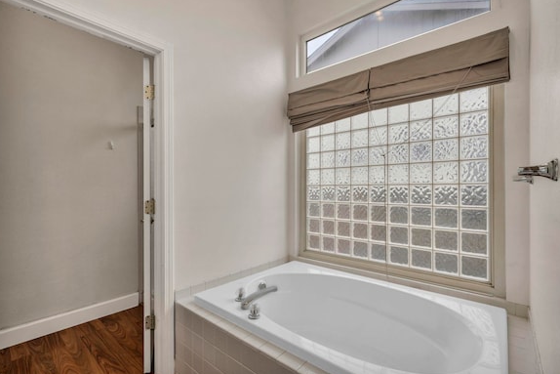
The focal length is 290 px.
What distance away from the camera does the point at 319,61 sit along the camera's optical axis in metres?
2.47

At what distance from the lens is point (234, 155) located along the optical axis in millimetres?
2141

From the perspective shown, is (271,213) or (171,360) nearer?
(171,360)

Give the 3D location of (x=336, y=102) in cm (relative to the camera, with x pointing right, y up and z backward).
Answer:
(43, 65, -221)

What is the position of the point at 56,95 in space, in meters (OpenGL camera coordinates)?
(-1.77, 0.73, -2.31)

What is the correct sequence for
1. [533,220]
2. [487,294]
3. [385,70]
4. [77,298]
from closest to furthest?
[533,220] → [487,294] → [385,70] → [77,298]

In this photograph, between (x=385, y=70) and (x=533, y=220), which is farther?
(x=385, y=70)

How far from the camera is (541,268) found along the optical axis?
1.09 m

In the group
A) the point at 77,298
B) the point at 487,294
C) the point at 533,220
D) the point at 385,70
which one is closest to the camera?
the point at 533,220

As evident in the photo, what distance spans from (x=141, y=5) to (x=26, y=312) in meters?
2.33

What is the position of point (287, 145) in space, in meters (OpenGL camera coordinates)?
(0.07, 0.37, -2.61)

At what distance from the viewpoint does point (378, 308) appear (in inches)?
72.9

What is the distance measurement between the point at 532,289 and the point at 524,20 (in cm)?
140

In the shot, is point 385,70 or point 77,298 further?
point 77,298

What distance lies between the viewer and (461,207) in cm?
179

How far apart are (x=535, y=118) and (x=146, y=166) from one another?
6.66ft

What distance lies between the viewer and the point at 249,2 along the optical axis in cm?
226

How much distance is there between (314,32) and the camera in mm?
2474

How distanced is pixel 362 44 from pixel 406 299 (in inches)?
71.9

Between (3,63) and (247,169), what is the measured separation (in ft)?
6.08

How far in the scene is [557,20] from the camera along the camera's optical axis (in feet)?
2.54

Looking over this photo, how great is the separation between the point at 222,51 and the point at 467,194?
1884 mm

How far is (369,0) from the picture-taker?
83.0 inches
